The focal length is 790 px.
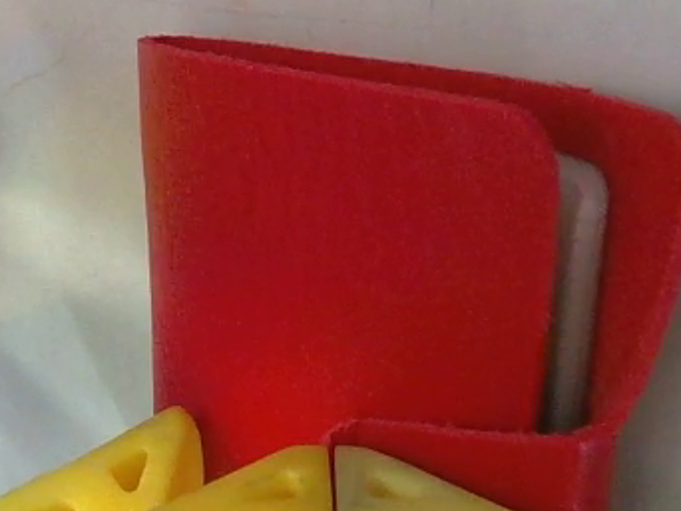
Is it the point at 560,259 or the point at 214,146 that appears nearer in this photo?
the point at 560,259

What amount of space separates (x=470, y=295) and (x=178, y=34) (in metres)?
0.07

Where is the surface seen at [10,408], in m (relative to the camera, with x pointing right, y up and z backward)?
(-0.087, -0.041, -0.208)

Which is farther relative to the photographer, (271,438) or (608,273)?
(271,438)

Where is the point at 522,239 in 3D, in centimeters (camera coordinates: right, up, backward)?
(1.8, 0.2, -7.7)

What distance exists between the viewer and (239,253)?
0.10 metres

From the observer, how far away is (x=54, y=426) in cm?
19.1

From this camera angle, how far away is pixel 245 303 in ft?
0.35

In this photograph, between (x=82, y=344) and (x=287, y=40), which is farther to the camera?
(x=82, y=344)

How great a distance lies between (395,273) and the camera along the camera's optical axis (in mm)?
88

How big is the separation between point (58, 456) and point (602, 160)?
162 mm

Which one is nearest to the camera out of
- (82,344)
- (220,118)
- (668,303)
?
(668,303)

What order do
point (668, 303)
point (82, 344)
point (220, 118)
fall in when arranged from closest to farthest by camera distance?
point (668, 303), point (220, 118), point (82, 344)

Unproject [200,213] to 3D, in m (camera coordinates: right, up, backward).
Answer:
(-0.020, 0.006, -0.109)

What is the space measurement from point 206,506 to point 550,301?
0.128 ft

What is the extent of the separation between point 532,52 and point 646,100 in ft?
0.04

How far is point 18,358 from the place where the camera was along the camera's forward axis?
197 mm

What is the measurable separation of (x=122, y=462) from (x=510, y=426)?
0.05 meters

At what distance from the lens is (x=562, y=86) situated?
0.263 ft

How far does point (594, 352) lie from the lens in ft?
0.27

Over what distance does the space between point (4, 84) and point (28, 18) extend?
0.065ft

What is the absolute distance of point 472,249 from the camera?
0.264ft

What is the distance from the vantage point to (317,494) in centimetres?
8.0
